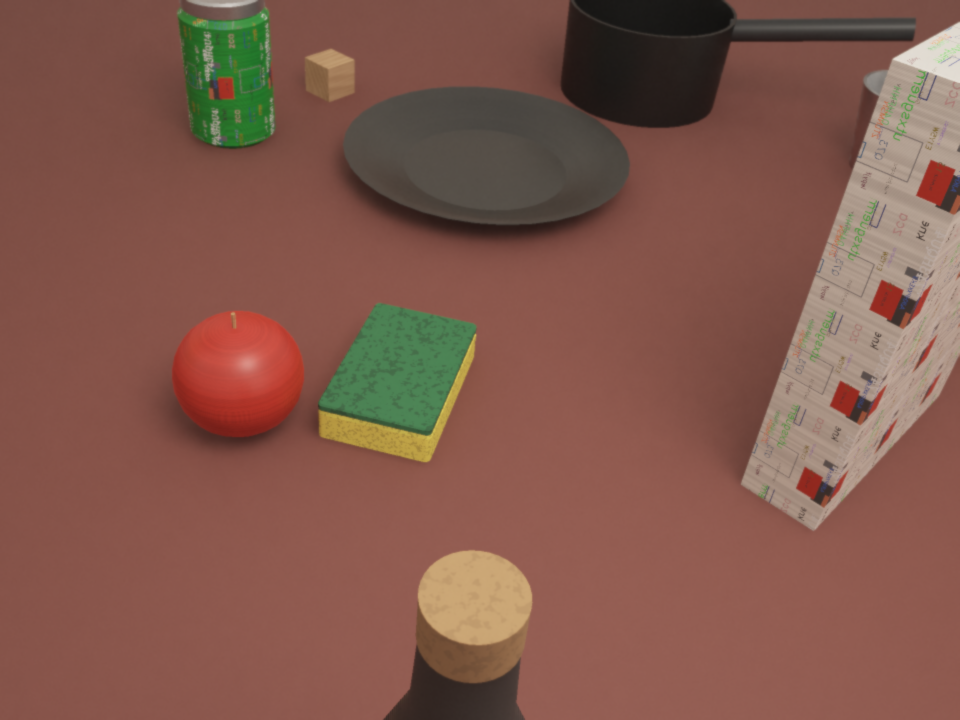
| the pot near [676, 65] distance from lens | 0.960 m |
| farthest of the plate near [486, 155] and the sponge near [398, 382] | The plate |
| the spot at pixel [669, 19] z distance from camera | 1.088 m |
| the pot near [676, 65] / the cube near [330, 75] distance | 0.338 m |
